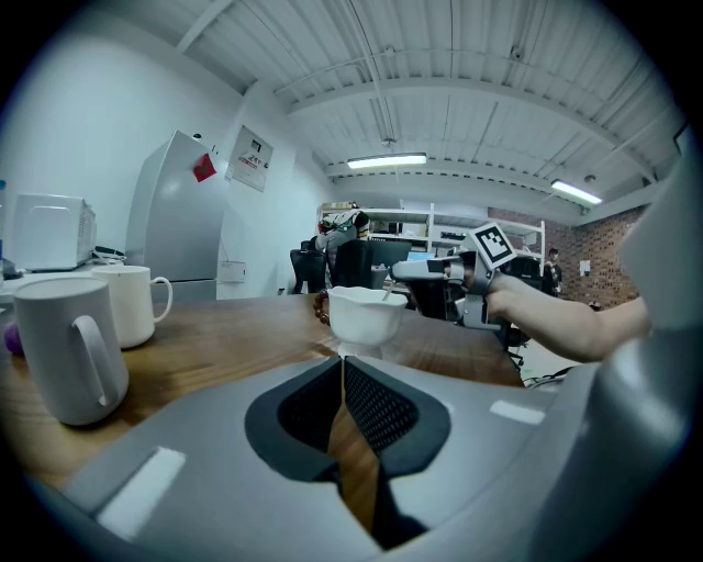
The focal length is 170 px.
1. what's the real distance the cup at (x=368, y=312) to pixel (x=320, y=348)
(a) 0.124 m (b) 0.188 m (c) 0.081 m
a
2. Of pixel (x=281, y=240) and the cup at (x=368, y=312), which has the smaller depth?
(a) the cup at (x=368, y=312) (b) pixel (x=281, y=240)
a
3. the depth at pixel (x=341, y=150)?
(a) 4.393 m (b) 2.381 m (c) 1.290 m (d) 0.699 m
b
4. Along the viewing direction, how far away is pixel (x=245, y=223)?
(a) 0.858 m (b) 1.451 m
b
